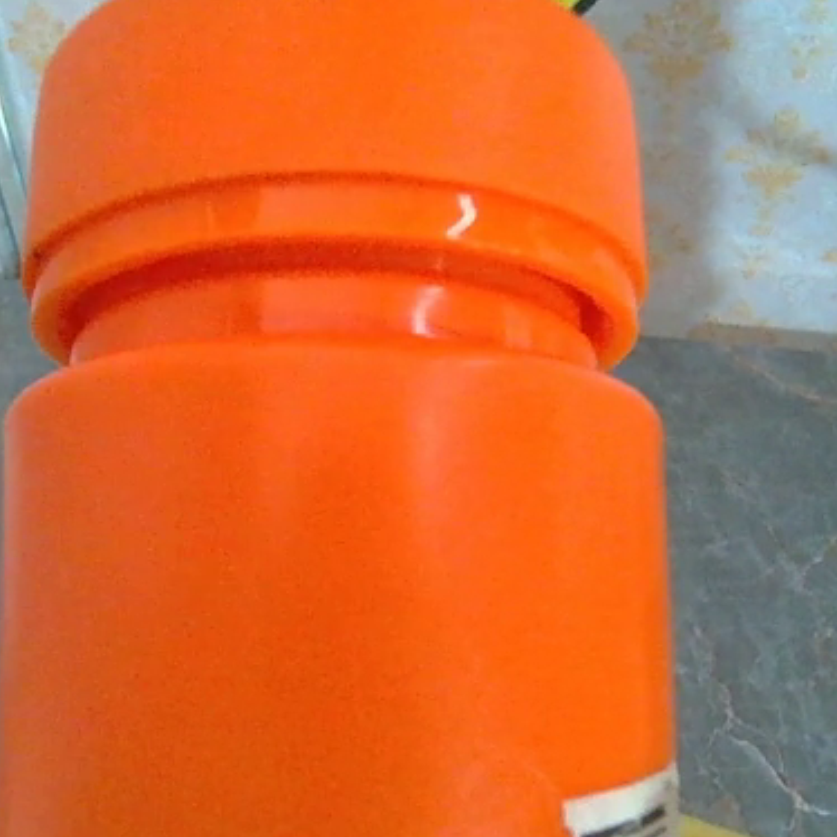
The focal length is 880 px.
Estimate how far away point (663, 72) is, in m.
0.528
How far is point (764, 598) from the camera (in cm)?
38.9
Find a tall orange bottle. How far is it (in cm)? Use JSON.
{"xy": [325, 659], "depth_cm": 4.9}
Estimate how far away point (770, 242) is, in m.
0.571
